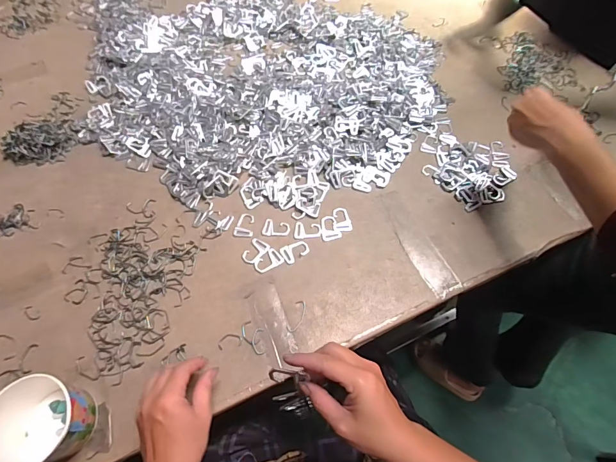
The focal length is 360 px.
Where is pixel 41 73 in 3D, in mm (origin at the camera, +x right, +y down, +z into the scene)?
(-555, -328, 749)

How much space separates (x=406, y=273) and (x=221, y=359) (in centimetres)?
29.0

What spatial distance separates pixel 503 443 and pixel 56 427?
1.30 m

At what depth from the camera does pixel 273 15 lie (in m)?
0.81

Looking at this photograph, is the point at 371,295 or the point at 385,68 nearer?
the point at 371,295

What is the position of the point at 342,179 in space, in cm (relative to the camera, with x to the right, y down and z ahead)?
(5.8, -8.7, 60.7)

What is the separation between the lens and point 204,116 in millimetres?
664

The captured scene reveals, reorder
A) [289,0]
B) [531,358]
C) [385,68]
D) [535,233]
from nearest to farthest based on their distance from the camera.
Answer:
1. [535,233]
2. [385,68]
3. [289,0]
4. [531,358]

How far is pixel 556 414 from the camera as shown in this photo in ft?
4.05

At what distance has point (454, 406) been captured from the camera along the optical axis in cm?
119.1

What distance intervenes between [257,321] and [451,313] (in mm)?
848

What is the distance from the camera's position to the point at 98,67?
0.75 metres

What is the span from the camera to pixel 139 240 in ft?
1.83

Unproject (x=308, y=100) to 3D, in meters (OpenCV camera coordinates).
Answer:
(0.002, -0.245, 0.672)

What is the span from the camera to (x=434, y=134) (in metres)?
0.66

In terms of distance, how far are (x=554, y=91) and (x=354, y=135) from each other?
1.424 ft

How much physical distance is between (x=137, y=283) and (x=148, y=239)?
7.2 centimetres

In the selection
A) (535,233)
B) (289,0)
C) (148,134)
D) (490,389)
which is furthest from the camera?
(490,389)

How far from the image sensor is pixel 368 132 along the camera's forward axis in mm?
637

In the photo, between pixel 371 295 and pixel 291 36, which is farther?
pixel 291 36

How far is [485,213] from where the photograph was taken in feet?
1.90

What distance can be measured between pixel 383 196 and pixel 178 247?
33.7 centimetres

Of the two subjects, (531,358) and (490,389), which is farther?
(490,389)
